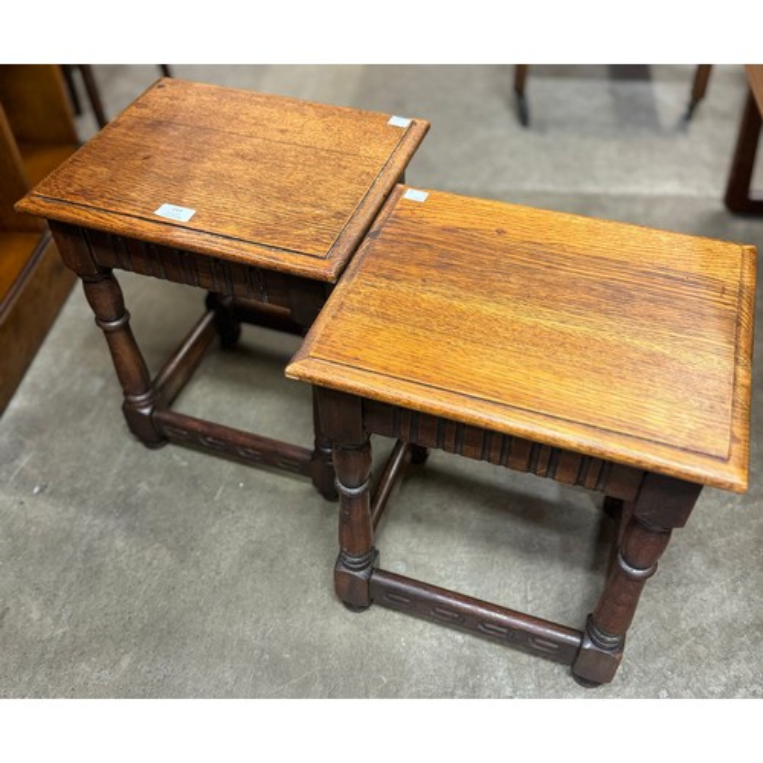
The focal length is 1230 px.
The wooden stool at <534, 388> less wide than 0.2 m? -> no
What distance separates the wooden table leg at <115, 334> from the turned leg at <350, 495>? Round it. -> 38 cm
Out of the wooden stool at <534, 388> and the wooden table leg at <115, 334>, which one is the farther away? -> the wooden table leg
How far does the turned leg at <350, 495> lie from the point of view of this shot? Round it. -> 127 cm
